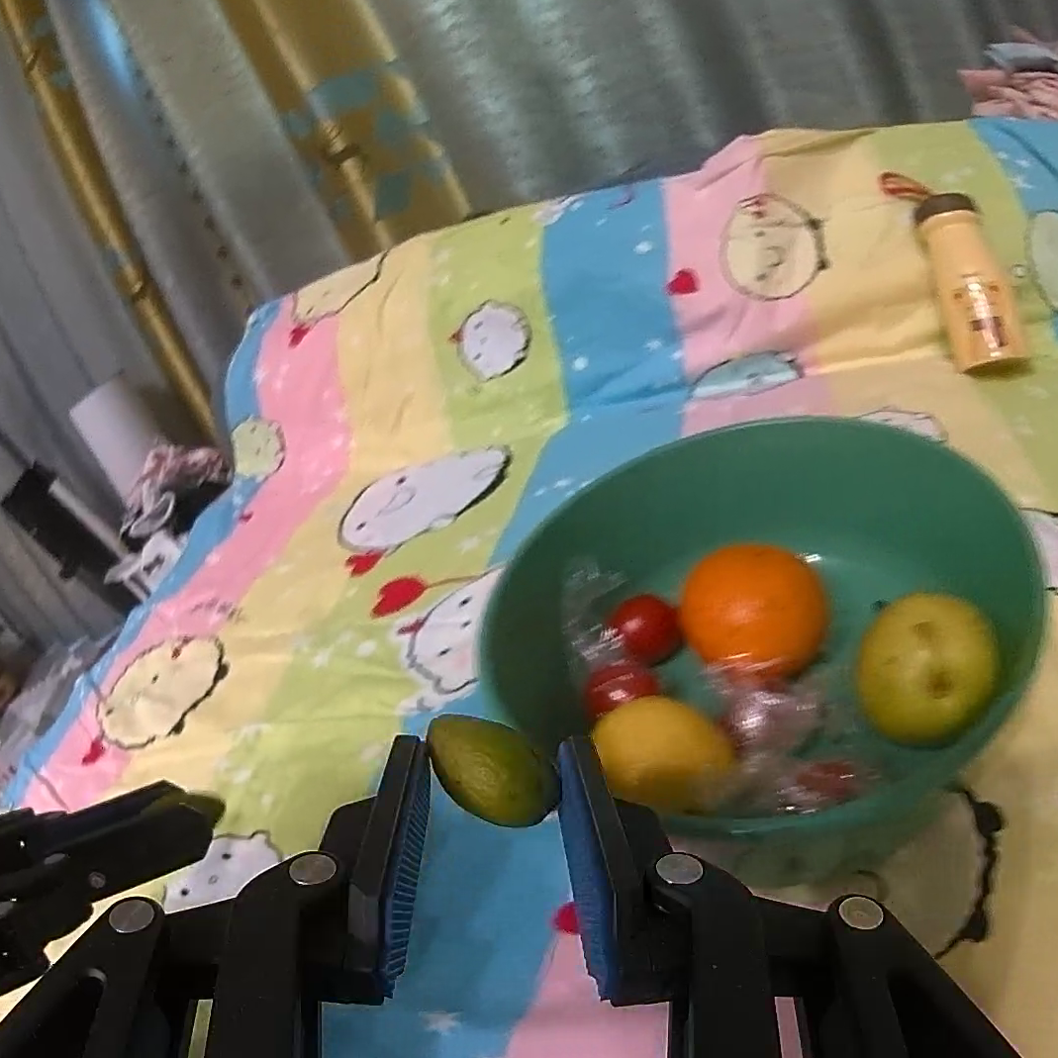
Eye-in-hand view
For someone facing the camera, would it be right to tell them the orange near (x=751, y=601) is on their right compared to the yellow bottle near (x=982, y=319)?
Answer:
Yes.
Suppose I flip the picture like a mirror. Where does the yellow bottle near (x=982, y=319) land relative to the orange near (x=751, y=601): left or right?
Answer:
Left.
If the gripper ignored the item closer to the image's top edge, which of the small green fruit near (x=487, y=766) or the orange near (x=751, y=601) would it pick?
Answer:
The small green fruit.
Rebuilding this photo as paper cutout layers, should the orange near (x=751, y=601) be placed in front of the small green fruit near (x=487, y=766)?
Answer:
No.
To get the small green fruit near (x=487, y=766) sharp after focusing on the orange near (x=751, y=601), would the focus have to move closer in?
Answer:
Yes.
